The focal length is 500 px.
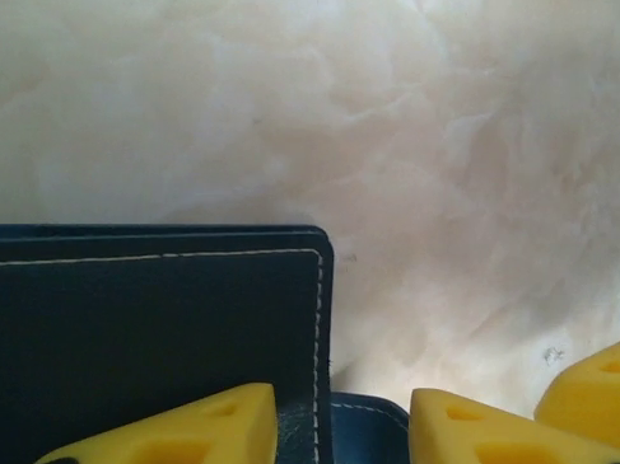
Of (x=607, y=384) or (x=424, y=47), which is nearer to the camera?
(x=607, y=384)

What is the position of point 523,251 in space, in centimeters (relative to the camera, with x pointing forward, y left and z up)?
(16.7, -7.3, -0.7)

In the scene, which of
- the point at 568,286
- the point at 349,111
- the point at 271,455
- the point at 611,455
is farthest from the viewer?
the point at 568,286

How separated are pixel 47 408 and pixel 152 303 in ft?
0.070

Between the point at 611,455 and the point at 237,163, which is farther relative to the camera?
the point at 237,163

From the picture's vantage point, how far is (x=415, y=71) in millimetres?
126

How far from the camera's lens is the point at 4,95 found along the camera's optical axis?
0.078 m

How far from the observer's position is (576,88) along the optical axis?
0.565ft

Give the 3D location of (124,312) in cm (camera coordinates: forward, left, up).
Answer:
(8.3, 3.0, -1.3)

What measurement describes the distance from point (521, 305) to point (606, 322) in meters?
0.073

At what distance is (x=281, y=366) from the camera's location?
99mm

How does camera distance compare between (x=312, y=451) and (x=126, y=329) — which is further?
(x=312, y=451)

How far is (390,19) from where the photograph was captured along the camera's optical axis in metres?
0.120

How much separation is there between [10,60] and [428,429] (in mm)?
85

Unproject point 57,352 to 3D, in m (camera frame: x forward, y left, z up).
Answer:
(0.078, 0.038, -0.018)

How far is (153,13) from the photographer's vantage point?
89 millimetres

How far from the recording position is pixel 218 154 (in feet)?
0.326

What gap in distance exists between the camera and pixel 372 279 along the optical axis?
0.128 m

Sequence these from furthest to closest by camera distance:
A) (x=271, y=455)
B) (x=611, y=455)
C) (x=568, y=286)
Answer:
(x=568, y=286)
(x=271, y=455)
(x=611, y=455)

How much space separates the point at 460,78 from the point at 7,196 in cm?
11.2

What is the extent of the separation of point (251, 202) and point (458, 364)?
0.296 feet

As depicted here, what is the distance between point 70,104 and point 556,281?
0.558ft

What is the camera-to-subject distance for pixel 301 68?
0.352 feet
